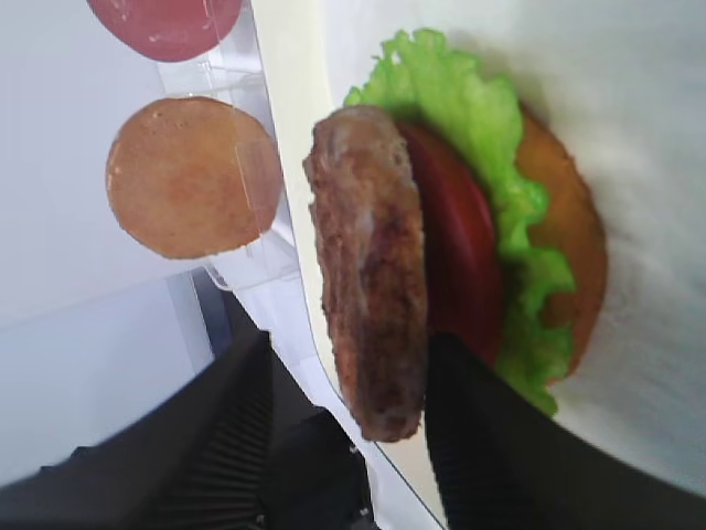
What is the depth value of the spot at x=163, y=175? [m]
Approx. 0.298 m
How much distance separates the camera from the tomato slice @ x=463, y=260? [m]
Approx. 0.123 m
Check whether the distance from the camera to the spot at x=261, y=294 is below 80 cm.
Yes
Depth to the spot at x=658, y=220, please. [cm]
Approx. 11.2 cm
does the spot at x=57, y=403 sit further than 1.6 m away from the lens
No
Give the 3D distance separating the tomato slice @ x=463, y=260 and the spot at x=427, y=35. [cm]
Approx. 5.5 cm
